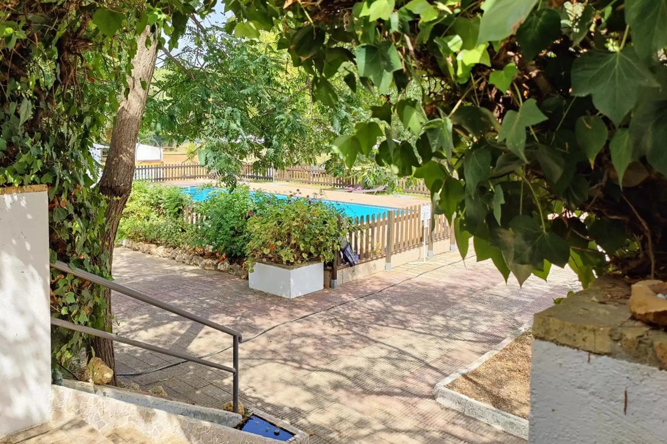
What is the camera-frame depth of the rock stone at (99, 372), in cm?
400.0
